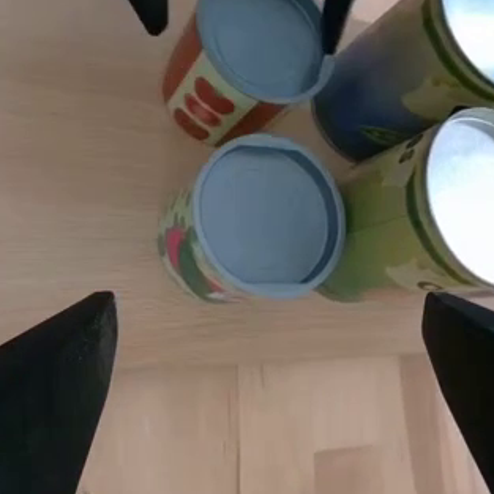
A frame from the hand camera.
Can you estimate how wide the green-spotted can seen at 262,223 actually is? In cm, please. I'd say 7.5 cm.
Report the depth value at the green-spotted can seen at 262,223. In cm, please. Roughly 19.8 cm.
